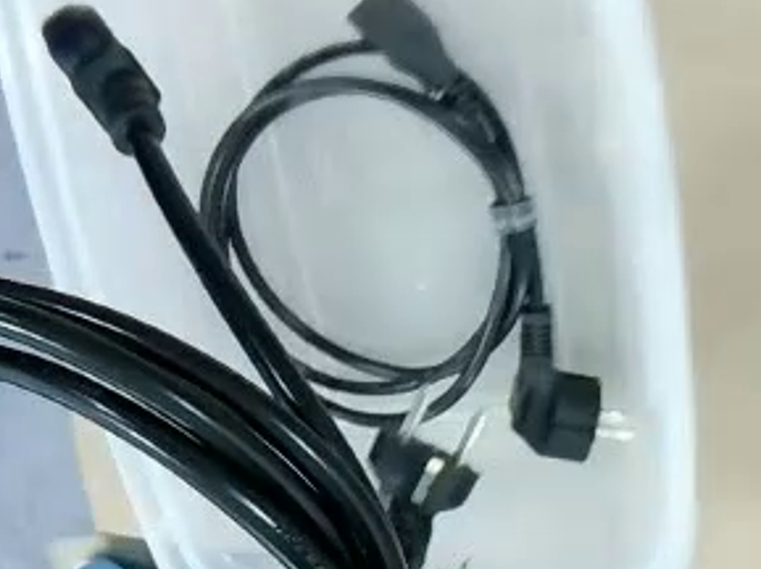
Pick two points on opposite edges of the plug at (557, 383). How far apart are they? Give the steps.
True size ≈ 3.5 cm
Endpoints: (514, 383), (599, 383)
Apparent size = 599 - 514 = 85 px
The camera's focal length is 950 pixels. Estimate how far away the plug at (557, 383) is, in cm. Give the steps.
Depth = focal length × true size / apparent size = 950 × 3.5 / 85 = 39.1 cm
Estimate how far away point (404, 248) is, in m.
0.410
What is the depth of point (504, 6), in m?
0.360
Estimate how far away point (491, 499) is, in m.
0.460
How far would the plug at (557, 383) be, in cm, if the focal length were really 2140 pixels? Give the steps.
Depth = focal length × true size / apparent size = 2140 × 3.5 / 85 = 88.1 cm
